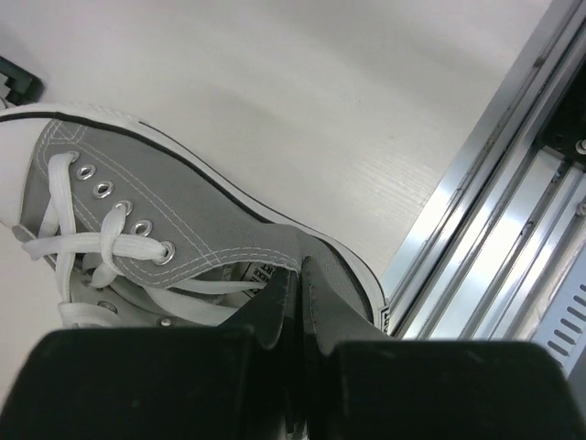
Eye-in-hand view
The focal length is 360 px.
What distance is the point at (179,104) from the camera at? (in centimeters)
34.8 cm
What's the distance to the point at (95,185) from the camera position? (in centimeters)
15.5 cm
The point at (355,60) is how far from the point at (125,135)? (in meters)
0.246 m
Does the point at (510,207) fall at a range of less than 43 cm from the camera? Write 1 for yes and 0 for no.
1
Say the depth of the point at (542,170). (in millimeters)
318 mm
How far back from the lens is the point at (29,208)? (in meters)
0.165 m
